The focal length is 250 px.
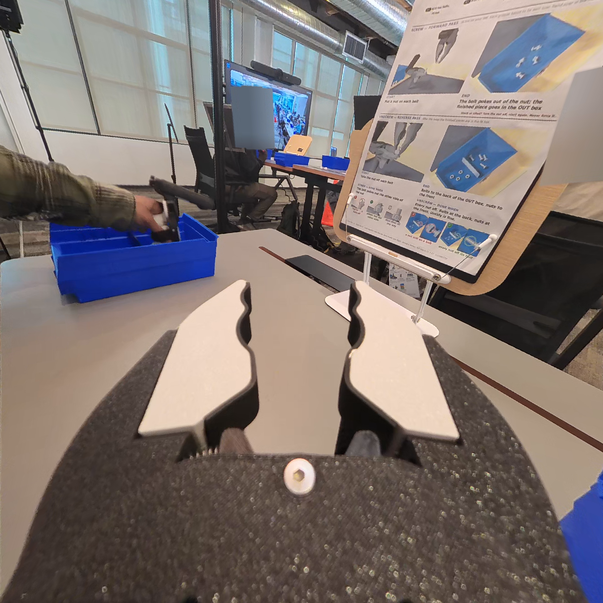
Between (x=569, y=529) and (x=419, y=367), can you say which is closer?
(x=419, y=367)

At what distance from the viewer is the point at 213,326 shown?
93 mm

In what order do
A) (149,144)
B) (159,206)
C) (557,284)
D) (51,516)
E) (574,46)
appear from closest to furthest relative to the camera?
1. (51,516)
2. (574,46)
3. (159,206)
4. (557,284)
5. (149,144)

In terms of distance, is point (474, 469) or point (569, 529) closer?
point (474, 469)

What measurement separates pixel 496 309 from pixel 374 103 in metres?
1.703

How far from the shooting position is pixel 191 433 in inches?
2.38

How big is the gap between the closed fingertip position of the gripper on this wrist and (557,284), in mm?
1200

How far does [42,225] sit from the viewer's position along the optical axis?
261.9 cm

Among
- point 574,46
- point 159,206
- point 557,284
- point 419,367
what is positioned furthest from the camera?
point 557,284

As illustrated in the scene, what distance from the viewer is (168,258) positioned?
1.740 feet

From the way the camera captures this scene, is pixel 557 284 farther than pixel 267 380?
Yes

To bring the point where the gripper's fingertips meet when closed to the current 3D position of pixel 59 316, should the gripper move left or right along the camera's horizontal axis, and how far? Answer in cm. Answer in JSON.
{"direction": "left", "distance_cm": 41.9}

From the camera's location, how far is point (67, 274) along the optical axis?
1.416 ft

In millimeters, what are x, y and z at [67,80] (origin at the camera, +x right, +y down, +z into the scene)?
(-3169, -2986, 3424)

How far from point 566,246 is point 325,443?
1050mm

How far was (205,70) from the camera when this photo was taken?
4.369 meters

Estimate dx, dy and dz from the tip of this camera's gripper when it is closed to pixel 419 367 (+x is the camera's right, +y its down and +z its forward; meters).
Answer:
(0.036, 0.030, -0.065)

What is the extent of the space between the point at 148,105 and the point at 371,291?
566.4 cm

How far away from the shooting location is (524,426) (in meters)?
0.377

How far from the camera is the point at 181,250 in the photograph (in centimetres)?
53.7

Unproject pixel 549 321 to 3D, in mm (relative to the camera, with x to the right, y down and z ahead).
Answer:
(967, 78, 986)

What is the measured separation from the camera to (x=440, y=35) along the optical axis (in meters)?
0.388

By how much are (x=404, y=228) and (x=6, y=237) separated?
3396 mm

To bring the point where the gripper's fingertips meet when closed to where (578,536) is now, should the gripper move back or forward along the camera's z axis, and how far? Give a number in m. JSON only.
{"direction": "forward", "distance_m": 0.071}

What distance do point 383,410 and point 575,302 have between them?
1.278 m

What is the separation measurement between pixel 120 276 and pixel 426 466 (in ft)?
1.907

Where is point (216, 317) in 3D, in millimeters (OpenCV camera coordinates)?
(-33, 6, 97)
